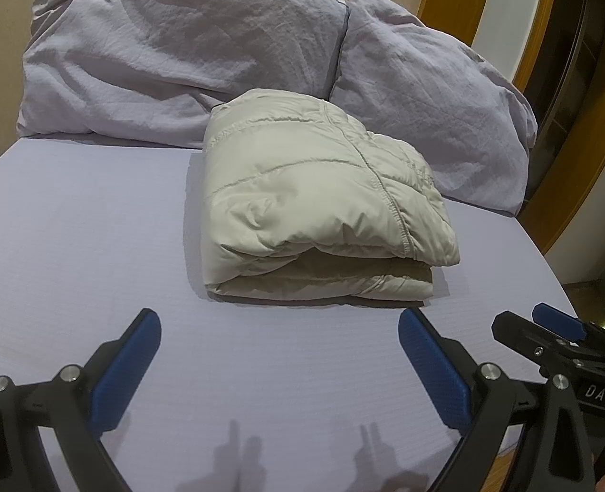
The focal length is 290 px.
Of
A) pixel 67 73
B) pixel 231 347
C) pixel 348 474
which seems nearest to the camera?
pixel 348 474

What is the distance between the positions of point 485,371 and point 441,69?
51.6 cm

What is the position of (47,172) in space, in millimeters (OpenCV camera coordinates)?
(-343, -95, 277)

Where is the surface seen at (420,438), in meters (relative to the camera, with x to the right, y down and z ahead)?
(0.096, 0.153, 0.184)

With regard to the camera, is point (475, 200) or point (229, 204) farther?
point (475, 200)

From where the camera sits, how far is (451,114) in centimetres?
43.8

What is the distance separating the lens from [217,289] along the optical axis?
0.756ft

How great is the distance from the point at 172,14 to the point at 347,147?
0.324 meters

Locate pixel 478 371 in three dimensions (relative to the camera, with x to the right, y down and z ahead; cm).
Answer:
(5.3, 3.8, 7.1)

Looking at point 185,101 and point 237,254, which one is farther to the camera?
point 185,101

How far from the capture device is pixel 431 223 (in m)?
0.251

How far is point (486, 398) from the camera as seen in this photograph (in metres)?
0.061

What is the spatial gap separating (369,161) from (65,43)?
0.461 metres

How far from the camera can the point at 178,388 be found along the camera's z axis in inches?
6.75

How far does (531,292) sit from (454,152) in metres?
0.293

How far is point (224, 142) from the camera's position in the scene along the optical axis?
26.6cm

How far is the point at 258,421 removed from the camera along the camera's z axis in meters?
0.172

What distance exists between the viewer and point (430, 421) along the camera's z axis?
0.197 metres

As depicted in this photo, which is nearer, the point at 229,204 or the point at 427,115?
the point at 229,204

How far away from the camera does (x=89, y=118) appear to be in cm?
33.5

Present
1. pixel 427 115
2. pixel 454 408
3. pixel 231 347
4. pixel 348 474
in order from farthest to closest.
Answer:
pixel 427 115 > pixel 231 347 > pixel 348 474 > pixel 454 408

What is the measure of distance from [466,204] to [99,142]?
2.277 ft

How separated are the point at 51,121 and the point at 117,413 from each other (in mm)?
500
